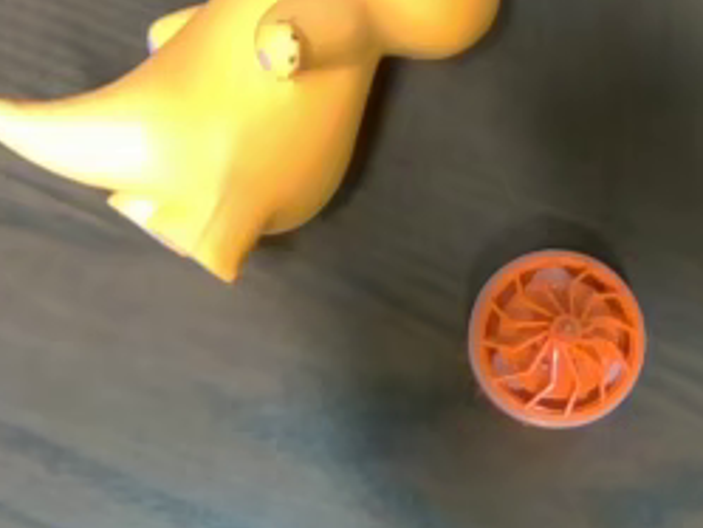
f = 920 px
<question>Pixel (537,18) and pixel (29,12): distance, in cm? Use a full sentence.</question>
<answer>In the real scene, pixel (537,18) and pixel (29,12) are separated by 15.9 cm, point to point.</answer>
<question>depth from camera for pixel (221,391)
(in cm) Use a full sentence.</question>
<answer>Measured from the camera, pixel (221,391) is 28.5 cm away.</answer>
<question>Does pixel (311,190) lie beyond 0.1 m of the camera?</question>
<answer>yes</answer>
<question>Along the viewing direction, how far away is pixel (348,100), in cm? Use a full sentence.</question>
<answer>The distance between the lens and pixel (348,100) is 25.4 cm.</answer>
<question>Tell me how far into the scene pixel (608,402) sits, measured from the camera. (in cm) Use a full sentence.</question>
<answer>The camera sees pixel (608,402) at a depth of 25.2 cm.</answer>
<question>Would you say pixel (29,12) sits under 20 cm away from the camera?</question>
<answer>no</answer>
